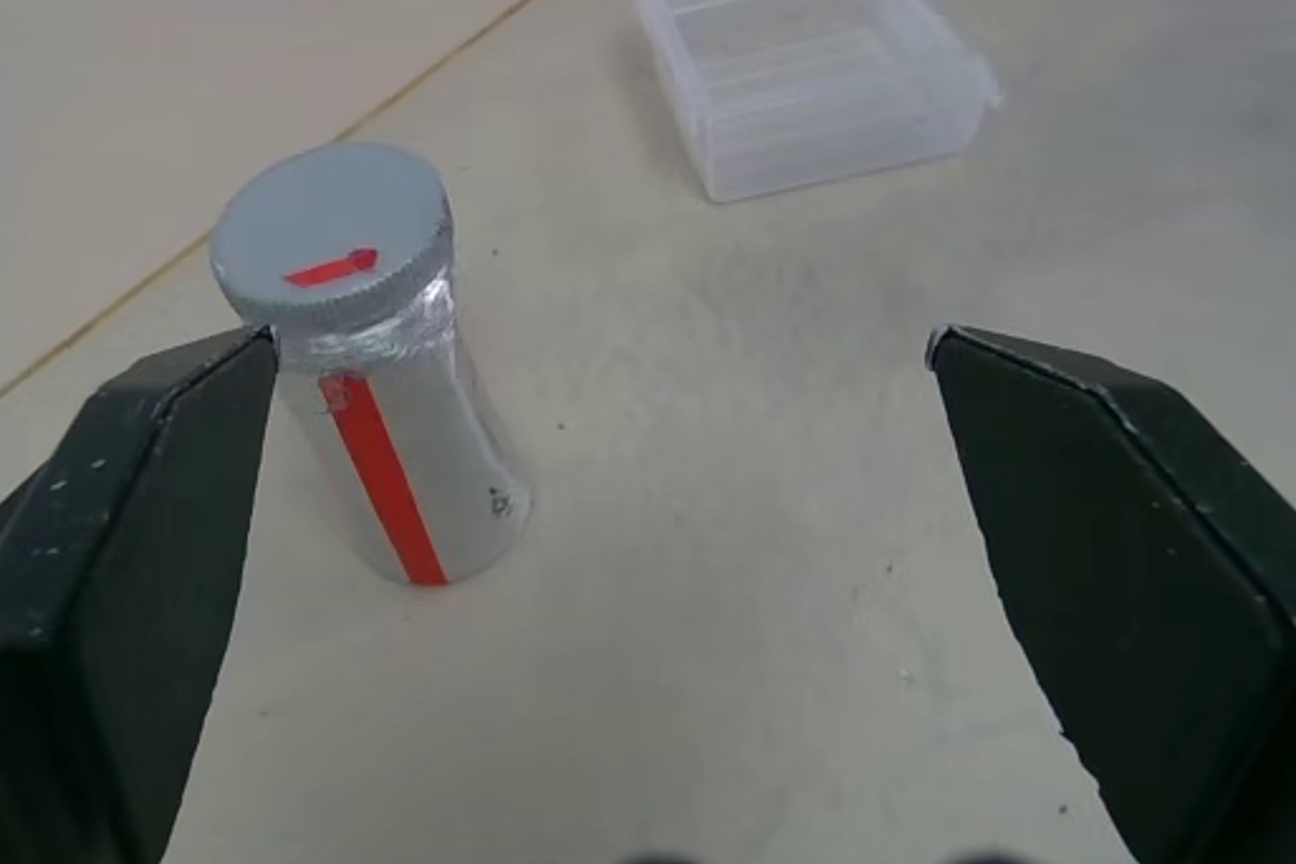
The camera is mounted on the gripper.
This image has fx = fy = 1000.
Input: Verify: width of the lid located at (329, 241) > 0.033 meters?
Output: yes
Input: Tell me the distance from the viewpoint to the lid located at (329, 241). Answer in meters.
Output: approximately 0.19 meters
